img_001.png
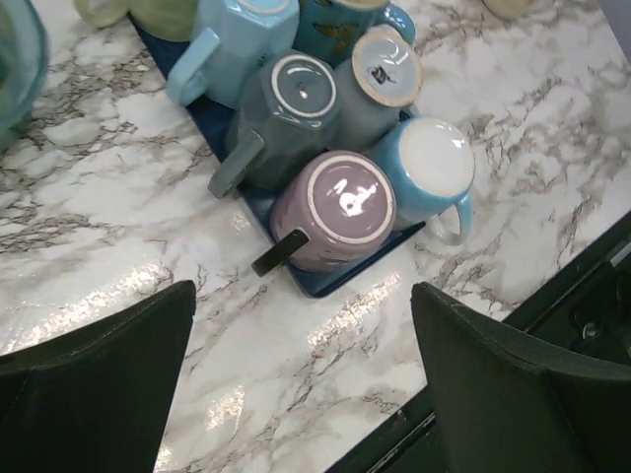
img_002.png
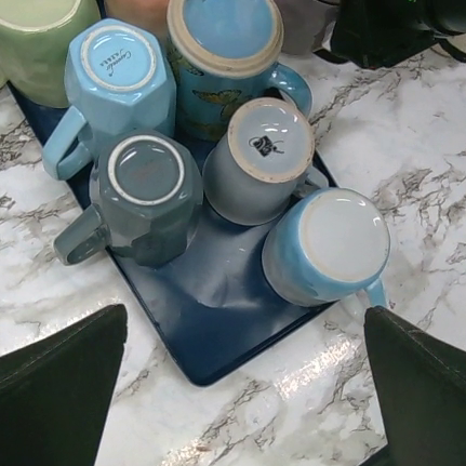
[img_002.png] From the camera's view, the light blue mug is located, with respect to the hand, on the left.
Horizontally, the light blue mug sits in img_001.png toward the right.
